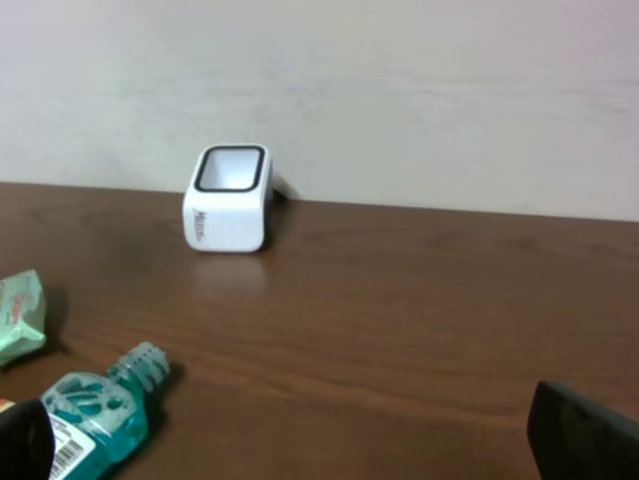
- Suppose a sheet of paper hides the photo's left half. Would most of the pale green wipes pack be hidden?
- yes
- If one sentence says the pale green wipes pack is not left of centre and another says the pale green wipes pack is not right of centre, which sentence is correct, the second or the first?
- the second
